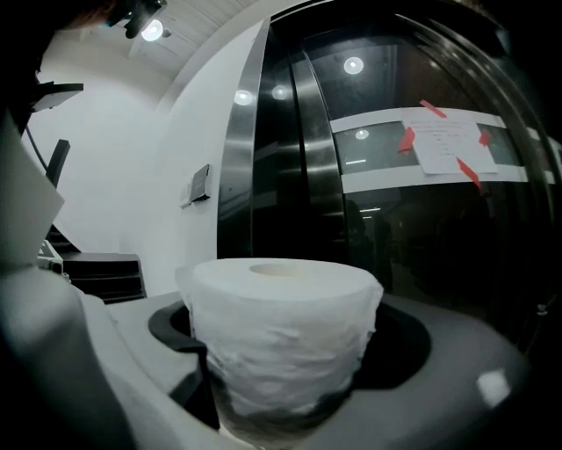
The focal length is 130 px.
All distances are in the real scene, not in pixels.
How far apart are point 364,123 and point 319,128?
139 millimetres

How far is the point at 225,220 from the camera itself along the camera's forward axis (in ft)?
0.62

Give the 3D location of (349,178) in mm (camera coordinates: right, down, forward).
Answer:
(176, -119, 316)

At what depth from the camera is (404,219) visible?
0.800ft

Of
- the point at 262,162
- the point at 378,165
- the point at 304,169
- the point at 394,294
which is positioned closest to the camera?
the point at 262,162

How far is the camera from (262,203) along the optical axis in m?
0.18

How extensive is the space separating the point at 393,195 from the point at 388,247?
0.409 feet

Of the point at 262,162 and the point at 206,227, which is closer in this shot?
the point at 262,162

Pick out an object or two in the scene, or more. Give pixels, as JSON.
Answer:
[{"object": "toilet paper roll", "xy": [281, 335]}]

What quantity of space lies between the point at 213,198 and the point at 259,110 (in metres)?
0.21

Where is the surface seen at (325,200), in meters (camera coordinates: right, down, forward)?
(0.113, -0.061, 0.333)

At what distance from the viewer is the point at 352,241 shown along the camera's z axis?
0.30 metres

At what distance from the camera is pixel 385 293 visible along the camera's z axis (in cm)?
24.7

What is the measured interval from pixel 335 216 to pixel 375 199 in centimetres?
10.9

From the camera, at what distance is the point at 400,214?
24.9cm

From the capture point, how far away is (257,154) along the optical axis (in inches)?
7.23

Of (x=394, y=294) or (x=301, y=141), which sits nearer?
(x=394, y=294)

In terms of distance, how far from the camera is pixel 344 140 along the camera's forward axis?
0.33 metres
